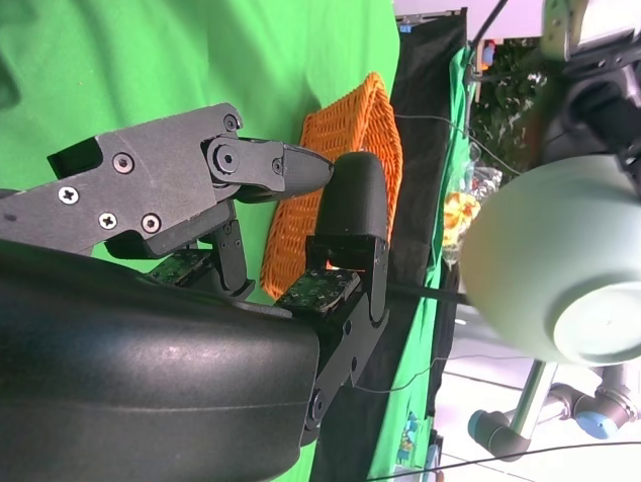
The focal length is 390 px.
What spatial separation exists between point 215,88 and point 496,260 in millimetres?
266

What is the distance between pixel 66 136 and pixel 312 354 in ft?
0.585

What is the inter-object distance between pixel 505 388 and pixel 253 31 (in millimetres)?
1719

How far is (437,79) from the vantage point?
1.041 metres

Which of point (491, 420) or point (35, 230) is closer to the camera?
point (35, 230)

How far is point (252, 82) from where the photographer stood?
1.130ft

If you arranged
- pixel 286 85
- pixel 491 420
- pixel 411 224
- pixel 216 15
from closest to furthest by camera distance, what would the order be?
1. pixel 216 15
2. pixel 286 85
3. pixel 411 224
4. pixel 491 420

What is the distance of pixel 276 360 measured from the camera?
0.089 m

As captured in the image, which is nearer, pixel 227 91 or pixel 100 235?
pixel 100 235

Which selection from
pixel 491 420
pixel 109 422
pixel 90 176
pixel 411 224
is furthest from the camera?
pixel 491 420

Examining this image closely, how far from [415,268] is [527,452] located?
2.315 ft

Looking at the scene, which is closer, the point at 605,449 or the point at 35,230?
the point at 35,230

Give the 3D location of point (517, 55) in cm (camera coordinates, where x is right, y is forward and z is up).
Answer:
(170.4, 333.9, 161.0)

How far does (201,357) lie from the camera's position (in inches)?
2.96

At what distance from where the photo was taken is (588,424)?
1.310 meters

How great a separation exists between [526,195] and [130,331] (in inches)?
12.70

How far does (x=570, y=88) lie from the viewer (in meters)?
0.300

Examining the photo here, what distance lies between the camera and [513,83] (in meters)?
3.632

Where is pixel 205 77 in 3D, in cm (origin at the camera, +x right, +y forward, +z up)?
(-8.6, 29.2, 12.2)

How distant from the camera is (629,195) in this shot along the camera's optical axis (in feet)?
0.909

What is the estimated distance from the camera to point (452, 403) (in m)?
1.671

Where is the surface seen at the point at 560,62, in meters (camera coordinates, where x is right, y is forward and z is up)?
(0.182, 0.291, 0.135)

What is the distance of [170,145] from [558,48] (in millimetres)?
310
